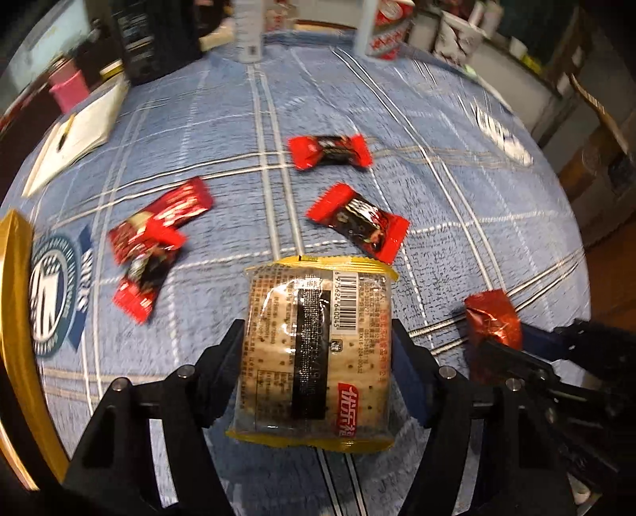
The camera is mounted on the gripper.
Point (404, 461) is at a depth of 10.3 cm.
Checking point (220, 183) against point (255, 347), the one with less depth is point (255, 347).
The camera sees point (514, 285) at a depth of 15.8 cm.
